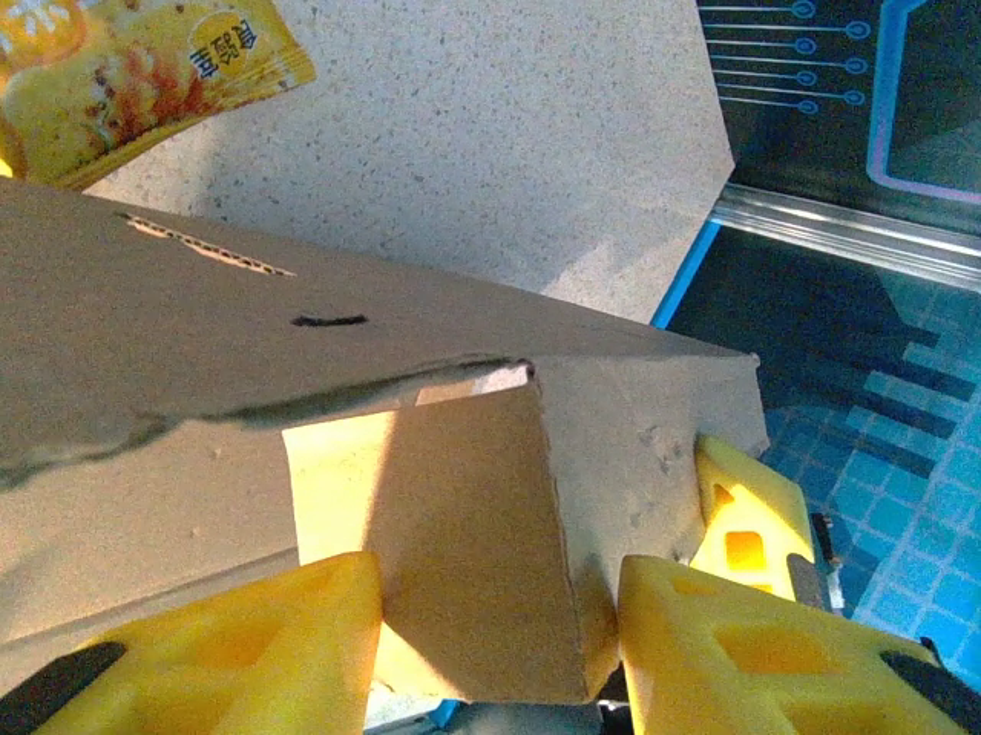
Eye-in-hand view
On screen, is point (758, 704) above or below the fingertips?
Below.
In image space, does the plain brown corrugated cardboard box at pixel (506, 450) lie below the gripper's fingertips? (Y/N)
N.
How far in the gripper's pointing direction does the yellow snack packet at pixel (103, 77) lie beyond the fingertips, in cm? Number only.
14.9
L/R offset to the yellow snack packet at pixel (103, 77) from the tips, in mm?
left 133
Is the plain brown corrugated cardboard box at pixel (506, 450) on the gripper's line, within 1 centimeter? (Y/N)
N.
